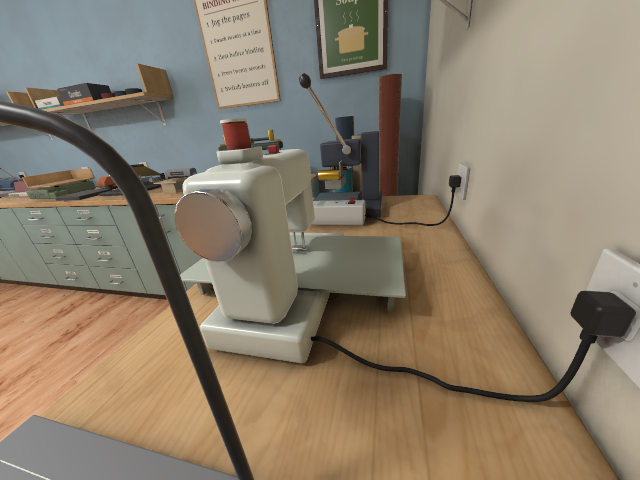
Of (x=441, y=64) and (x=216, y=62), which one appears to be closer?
(x=441, y=64)

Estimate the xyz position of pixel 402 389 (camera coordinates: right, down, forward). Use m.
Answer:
(0.099, 0.180, 0.299)

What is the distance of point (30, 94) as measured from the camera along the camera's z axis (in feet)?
6.192

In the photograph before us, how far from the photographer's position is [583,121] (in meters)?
0.263

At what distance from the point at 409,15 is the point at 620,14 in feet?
4.991

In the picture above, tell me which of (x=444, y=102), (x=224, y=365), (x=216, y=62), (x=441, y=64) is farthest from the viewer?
(x=216, y=62)

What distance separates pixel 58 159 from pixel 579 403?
11.902ft

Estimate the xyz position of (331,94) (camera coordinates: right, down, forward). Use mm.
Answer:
(74, -931, 1589)

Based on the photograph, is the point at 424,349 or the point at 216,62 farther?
the point at 216,62

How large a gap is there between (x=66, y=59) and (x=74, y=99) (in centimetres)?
42.6

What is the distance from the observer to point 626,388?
8.30 inches

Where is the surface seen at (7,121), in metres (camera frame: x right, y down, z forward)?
(-0.139, -0.053, 0.111)

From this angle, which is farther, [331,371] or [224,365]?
[224,365]

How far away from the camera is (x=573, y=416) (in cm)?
25.7

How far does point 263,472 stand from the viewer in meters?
0.238

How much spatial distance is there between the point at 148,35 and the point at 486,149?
90.19 inches

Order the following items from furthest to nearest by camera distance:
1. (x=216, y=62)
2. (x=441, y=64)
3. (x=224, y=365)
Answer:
(x=216, y=62) > (x=441, y=64) > (x=224, y=365)

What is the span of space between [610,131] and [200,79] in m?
2.145

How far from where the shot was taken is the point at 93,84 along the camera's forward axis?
1.788m

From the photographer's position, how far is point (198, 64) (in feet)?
5.615

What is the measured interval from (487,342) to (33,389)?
217.7 cm

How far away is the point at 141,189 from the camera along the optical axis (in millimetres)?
121

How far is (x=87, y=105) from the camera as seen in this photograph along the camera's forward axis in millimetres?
1771
